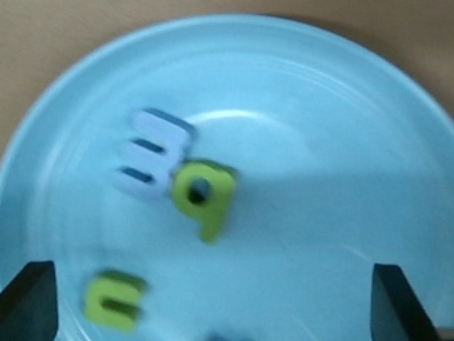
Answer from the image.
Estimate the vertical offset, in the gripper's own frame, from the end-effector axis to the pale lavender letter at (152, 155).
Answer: 3.1 centimeters up
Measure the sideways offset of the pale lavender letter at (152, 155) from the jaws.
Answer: 2.8 centimeters to the left
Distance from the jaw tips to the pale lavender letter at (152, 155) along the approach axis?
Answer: 5.7 centimeters
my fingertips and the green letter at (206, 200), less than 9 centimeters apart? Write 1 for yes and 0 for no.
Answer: 1
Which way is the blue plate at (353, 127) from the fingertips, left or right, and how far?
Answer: 5.3 centimeters to the right
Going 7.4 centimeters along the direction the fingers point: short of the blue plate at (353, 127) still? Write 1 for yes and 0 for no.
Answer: 0
